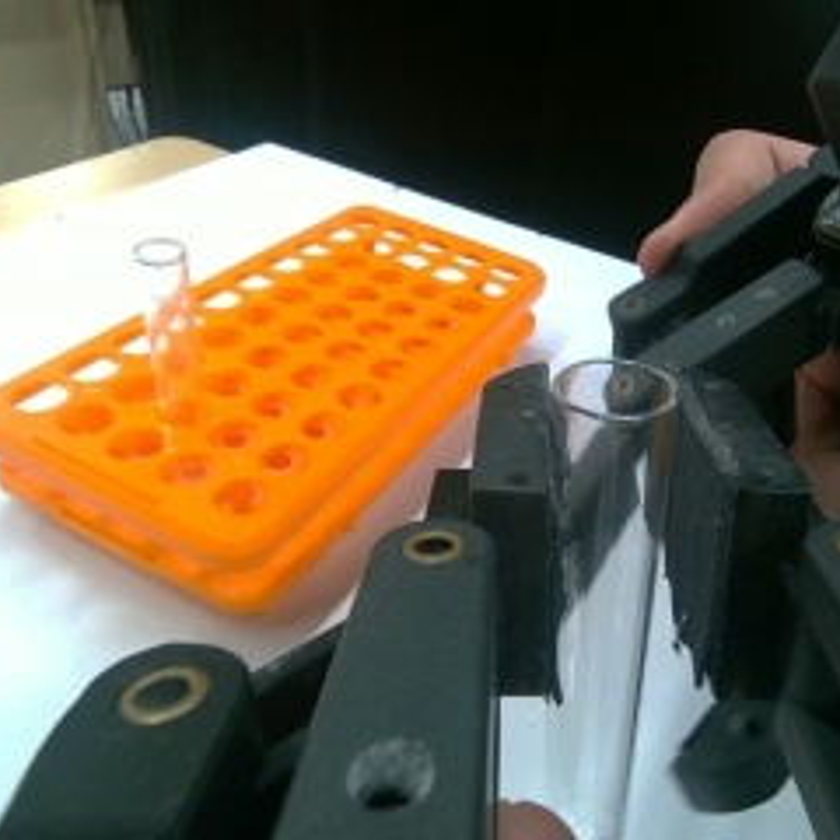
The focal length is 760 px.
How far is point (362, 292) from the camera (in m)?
0.361
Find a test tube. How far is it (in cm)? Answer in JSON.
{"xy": [169, 313], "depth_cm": 23.7}
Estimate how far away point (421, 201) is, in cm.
56.2
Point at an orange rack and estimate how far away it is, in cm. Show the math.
Location: (365, 323)
Edge pixels: (70, 526), (539, 291)
Size in the image = sqrt((539 - 70)^2 + (526 - 291)^2) = 525 px
Physical size ≈ 23.2 cm
Distance from the camera = focal length * physical size / size in the image = 760 * 23.2 / 525 = 33.6 cm
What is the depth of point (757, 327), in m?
0.141
